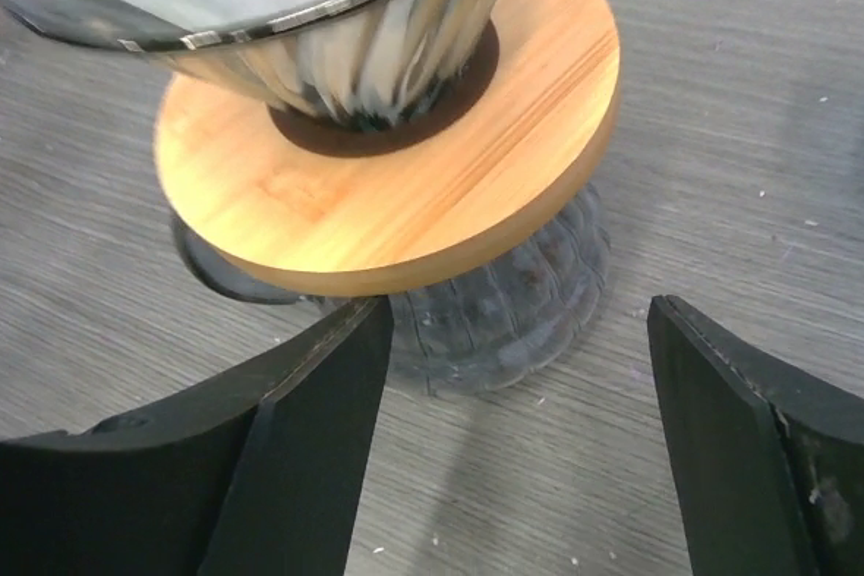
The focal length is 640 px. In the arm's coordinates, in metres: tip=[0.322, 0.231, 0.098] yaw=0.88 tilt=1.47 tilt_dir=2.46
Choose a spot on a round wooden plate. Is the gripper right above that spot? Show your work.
Round wooden plate: at (415, 186)
Going straight down, the gripper lands at: (550, 418)
Error right in the image: about -0.019 m
Error up in the image: about 0.018 m
Image right, in the arm's axes = (cos(yaw), sin(yaw)) = (cos(0.88), sin(0.88)) = (0.637, 0.771)
Image up, in the arm's axes = (-sin(yaw), cos(yaw)) = (-0.771, 0.637)
Move = error right * image right + error up * image up = -0.019 * (0.637, 0.771) + 0.018 * (-0.771, 0.637) = (-0.026, -0.003) m
Target = tip + move = (0.322, 0.231) + (-0.026, -0.003) = (0.296, 0.228) m
Length of the move = sqrt((-0.026)^2 + (-0.003)^2) = 0.026 m
Lined up (within 0.02 m)? 0.026 >= 0.02, so no
